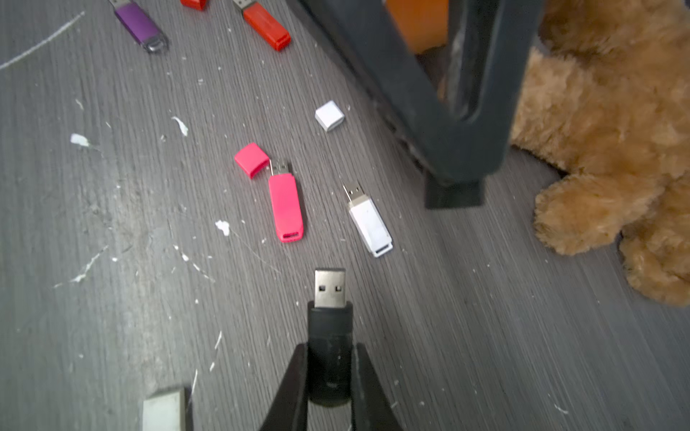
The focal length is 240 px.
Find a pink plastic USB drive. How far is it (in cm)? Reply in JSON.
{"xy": [286, 205], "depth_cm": 16.3}
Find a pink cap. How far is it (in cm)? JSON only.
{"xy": [251, 159], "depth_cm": 16.8}
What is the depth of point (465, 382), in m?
0.167
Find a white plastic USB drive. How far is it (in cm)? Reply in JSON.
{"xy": [367, 220], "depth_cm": 17.2}
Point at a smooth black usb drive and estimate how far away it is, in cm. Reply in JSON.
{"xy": [330, 328], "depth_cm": 8.6}
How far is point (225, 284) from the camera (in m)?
0.154
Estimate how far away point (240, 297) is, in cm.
15.3
